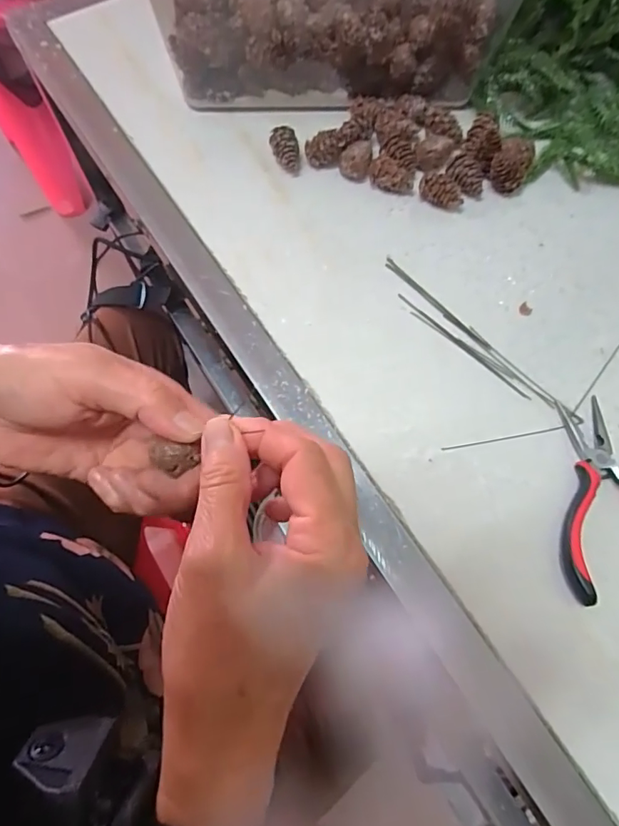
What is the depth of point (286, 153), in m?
0.387
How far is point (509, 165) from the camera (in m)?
0.379
